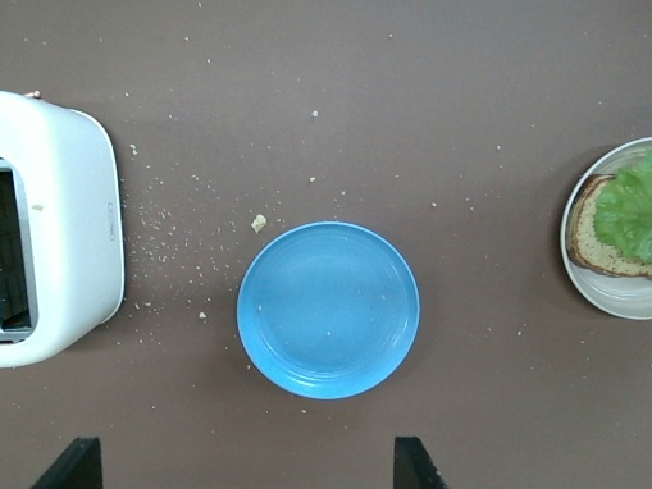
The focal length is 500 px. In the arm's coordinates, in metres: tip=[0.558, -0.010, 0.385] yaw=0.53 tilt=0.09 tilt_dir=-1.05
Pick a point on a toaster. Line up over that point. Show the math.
Toaster: at (30, 164)
Spot straight below the gripper: (271, 256)
Gap right in the picture ≈ -0.179 m
Gap up in the picture ≈ 0.099 m
Picture right, in the arm's axes = (cos(yaw), sin(yaw)) = (cos(0.53), sin(0.53)) = (0.863, 0.506)
Picture up, in the arm's axes = (-sin(yaw), cos(yaw)) = (-0.506, 0.863)
Move = gap right · picture right + gap up · picture up = -0.179 · (0.863, 0.506) + 0.099 · (-0.506, 0.863) = (-0.205, -0.005) m
New position = tip + move = (0.558, -0.010) + (-0.205, -0.005) = (0.353, -0.015) m
Length of the move = √((-0.205)² + (-0.005)²) = 0.205 m
Lined up before the move (within 0.02 m)? 0.205 ≥ 0.02, so no
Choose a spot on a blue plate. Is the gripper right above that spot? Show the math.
Blue plate: at (329, 293)
Spot straight below the gripper: (271, 256)
Gap right in the picture ≈ 0.063 m
Gap up in the picture ≈ -0.044 m
Picture right, in the arm's axes = (cos(yaw), sin(yaw)) = (cos(0.53), sin(0.53)) = (0.863, 0.506)
Picture up, in the arm's axes = (-sin(yaw), cos(yaw)) = (-0.506, 0.863)
Move = gap right · picture right + gap up · picture up = 0.063 · (0.863, 0.506) + (-0.044) · (-0.506, 0.863) = (0.077, -0.006) m
New position = tip + move = (0.558, -0.010) + (0.077, -0.006) = (0.635, -0.016) m
Length of the move = √(0.077² + (-0.006)²) = 0.077 m
Lined up (within 0.02 m)? 0.077 ≥ 0.02, so no
